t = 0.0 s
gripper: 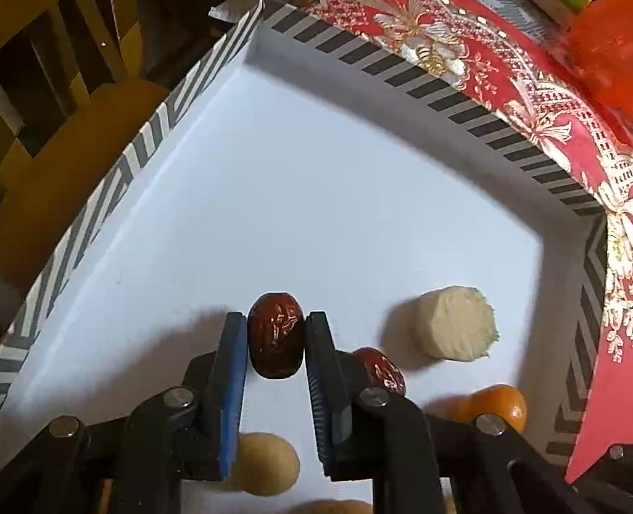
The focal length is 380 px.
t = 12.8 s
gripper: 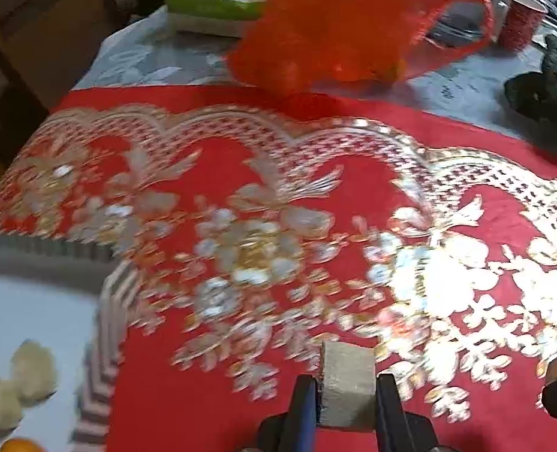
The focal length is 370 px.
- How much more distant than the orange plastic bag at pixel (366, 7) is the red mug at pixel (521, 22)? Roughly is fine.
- 13 cm.
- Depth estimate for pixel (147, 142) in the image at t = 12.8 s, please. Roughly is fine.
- 29 cm.
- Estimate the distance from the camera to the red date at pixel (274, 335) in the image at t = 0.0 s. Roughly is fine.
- 12 cm.
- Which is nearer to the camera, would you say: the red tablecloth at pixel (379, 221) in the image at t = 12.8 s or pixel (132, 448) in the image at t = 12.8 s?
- Pixel (132, 448) in the image at t = 12.8 s.
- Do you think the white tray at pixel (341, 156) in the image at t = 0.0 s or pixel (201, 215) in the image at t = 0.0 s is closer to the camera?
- Pixel (201, 215) in the image at t = 0.0 s.
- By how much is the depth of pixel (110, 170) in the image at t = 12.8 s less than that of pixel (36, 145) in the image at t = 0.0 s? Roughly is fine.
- 28 cm.
